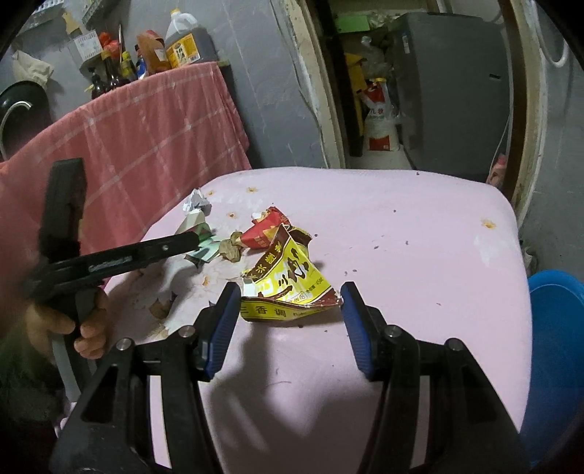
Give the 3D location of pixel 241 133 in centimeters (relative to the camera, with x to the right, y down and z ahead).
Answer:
(-13.2, -27.6, 58.3)

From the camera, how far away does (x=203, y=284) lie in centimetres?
18.1

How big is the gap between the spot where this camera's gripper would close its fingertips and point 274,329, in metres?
0.027

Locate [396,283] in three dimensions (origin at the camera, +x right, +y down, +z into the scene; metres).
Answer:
(0.071, 0.034, 0.133)

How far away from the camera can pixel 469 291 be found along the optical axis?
0.105 meters

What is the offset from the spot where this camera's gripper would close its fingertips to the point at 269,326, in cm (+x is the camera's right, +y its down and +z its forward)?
(-1.3, 2.4, 0.6)

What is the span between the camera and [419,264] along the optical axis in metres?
0.136

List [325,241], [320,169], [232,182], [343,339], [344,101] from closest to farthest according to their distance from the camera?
[343,339] → [325,241] → [320,169] → [232,182] → [344,101]

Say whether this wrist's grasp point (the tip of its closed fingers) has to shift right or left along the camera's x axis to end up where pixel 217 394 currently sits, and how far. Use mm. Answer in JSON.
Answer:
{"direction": "left", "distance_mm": 43}

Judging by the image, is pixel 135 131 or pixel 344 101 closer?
pixel 135 131

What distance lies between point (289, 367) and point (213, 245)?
0.151 meters

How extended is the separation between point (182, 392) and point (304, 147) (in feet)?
2.215

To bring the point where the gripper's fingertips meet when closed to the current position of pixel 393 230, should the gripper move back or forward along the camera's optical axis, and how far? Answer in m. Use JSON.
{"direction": "forward", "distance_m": 0.040}

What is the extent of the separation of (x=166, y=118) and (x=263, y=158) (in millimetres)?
391

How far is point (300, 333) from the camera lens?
0.127 metres

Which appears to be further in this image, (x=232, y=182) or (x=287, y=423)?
(x=232, y=182)

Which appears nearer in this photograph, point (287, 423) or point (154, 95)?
point (287, 423)

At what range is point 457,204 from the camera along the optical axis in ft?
0.538

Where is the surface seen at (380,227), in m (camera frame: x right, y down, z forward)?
(0.077, -0.004, 0.178)

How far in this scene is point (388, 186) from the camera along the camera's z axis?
0.711 feet

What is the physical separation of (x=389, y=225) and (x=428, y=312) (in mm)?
85

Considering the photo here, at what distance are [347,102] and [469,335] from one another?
1422 millimetres

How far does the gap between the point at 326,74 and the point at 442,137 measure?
0.618 meters

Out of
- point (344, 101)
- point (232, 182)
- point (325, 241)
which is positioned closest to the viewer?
point (325, 241)

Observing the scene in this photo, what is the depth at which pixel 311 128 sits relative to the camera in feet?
1.964

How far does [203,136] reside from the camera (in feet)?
1.492

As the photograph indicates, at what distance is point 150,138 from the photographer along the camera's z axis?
327 millimetres
